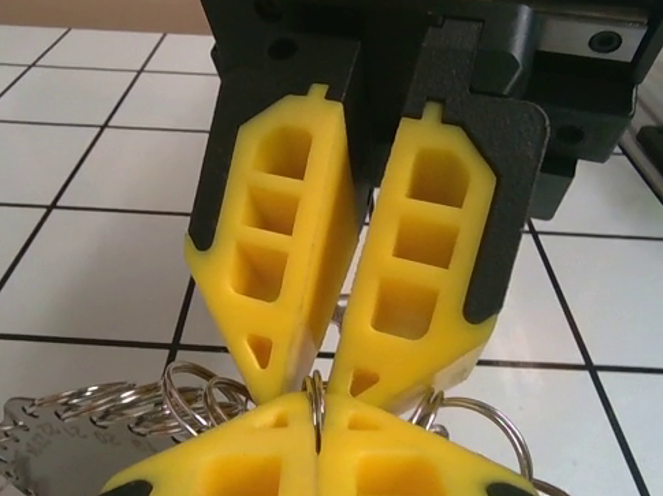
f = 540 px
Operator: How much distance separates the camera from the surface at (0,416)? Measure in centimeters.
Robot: 22.6 cm from the camera.
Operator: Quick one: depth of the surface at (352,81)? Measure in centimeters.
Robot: The depth is 10.8 cm.
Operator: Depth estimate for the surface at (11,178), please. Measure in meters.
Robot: It's about 0.349 m away.
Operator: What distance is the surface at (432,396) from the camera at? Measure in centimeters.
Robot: 10.9 cm from the camera.
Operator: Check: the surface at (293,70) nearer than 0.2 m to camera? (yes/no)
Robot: Yes.
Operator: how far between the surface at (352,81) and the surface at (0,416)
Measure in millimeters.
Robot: ~214 mm
